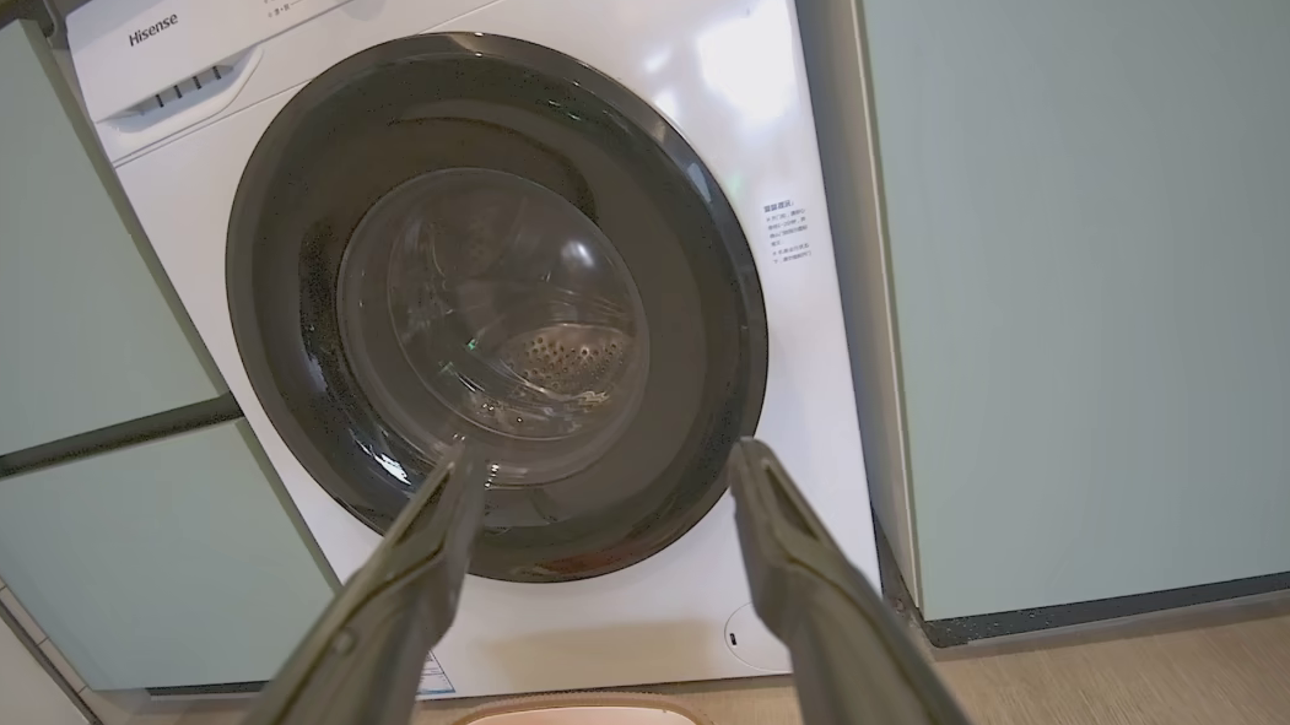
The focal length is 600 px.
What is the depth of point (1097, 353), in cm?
47.8
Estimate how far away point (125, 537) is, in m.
0.745
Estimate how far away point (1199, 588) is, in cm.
55.9
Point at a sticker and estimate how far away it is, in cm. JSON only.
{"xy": [784, 216], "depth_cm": 46.0}
